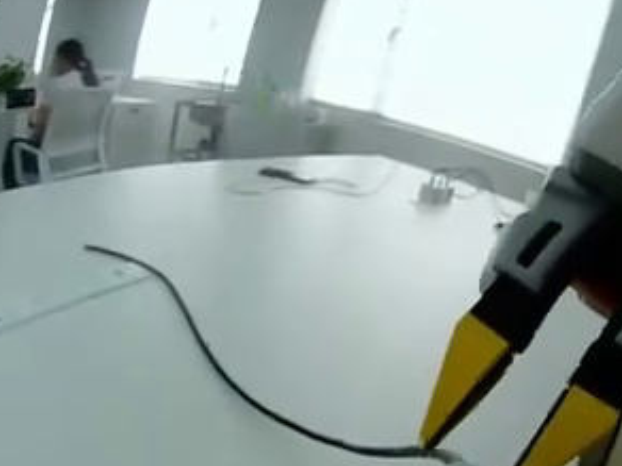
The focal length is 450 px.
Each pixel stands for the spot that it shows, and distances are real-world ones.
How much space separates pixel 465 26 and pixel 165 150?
2.545m

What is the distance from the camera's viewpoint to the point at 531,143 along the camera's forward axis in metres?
2.236

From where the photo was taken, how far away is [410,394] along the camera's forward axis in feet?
1.443

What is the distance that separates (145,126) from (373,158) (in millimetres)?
2312

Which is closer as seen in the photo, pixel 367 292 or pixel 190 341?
pixel 190 341

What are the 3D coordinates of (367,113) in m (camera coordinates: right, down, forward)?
(0.327, -0.772, 2.844)

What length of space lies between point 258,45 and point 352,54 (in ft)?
2.829

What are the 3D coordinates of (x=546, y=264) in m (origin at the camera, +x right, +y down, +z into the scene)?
(0.089, 0.010, 0.155)

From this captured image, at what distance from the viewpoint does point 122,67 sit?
4629mm

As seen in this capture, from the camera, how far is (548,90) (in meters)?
2.135

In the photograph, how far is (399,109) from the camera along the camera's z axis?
274.7cm

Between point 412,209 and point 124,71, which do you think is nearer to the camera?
point 412,209

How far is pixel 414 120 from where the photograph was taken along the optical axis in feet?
8.813

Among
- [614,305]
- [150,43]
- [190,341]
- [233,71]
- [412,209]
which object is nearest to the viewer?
[614,305]

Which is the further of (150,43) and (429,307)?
(150,43)

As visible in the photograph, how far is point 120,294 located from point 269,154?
1.434 meters

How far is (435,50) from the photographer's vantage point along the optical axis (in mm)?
2544

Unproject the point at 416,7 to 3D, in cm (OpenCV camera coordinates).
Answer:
(55.4, -146.4, 259.2)

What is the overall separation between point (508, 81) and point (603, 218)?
8.123ft

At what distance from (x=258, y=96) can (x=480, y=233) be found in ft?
8.637

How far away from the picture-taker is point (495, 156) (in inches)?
92.15

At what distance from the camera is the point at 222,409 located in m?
0.386

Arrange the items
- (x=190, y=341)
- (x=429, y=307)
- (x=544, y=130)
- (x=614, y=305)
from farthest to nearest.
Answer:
(x=544, y=130) > (x=429, y=307) > (x=190, y=341) > (x=614, y=305)
